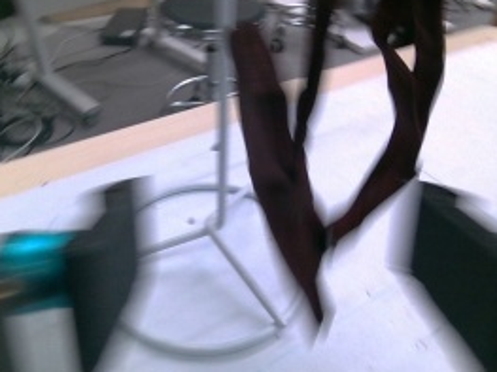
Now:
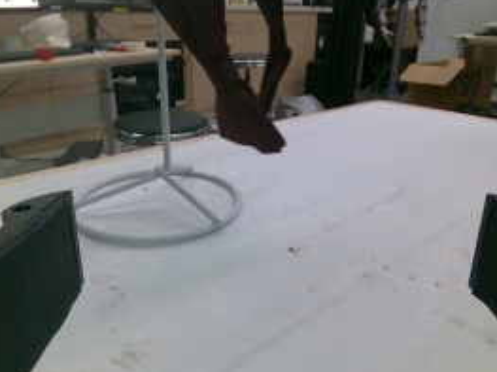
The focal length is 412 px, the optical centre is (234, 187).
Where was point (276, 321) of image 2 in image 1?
out of view
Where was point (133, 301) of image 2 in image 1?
out of view
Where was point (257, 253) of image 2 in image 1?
out of view
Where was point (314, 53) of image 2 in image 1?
out of view
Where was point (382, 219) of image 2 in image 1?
out of view
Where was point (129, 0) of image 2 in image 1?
out of view
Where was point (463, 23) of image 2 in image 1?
out of view
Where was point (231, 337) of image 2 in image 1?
out of view
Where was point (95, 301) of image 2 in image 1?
out of view
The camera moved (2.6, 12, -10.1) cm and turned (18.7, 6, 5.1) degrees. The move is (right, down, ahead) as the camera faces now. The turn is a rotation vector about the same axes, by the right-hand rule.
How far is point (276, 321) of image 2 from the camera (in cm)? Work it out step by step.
Same point in image 1: out of view, so can't triangulate
Depth by eye ≈ 21.0 cm
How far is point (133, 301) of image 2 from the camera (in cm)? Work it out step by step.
Same point in image 1: out of view, so can't triangulate
Depth by eye ≈ 22.5 cm
